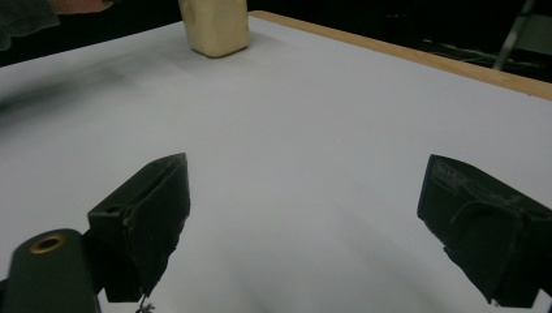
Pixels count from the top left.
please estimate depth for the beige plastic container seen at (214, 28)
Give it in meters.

0.405

